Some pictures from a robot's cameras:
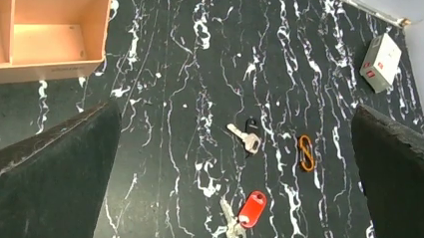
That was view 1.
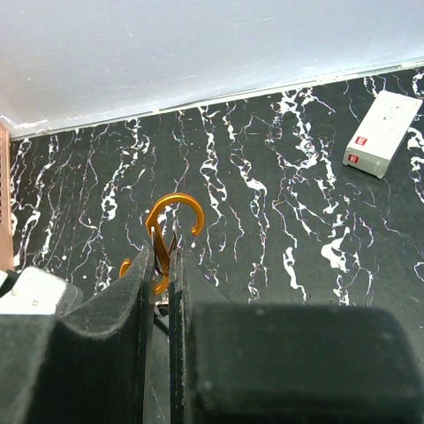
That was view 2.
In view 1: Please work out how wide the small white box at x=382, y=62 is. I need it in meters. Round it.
About 0.07 meters
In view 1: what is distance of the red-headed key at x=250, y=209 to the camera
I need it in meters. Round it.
About 0.47 meters
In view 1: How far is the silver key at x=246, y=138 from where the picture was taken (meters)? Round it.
About 0.51 meters
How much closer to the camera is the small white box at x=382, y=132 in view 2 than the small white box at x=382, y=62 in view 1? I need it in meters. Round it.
0.28 meters
